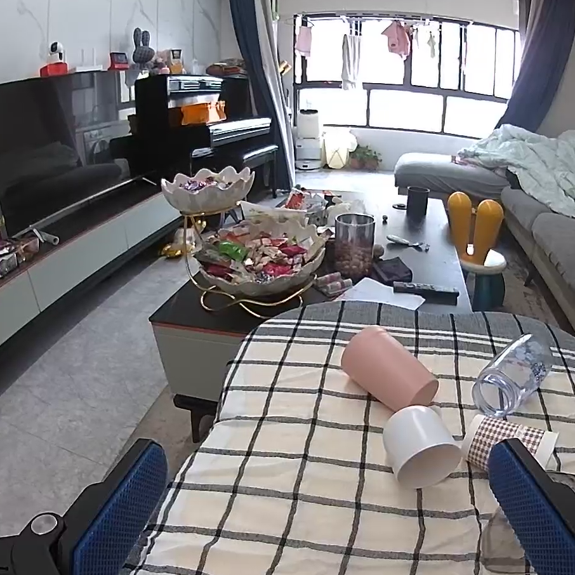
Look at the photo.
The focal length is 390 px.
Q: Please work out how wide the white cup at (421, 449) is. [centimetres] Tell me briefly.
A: Looks like 6.3 cm.
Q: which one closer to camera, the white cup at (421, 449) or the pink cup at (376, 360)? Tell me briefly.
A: The white cup is nearer the lens.
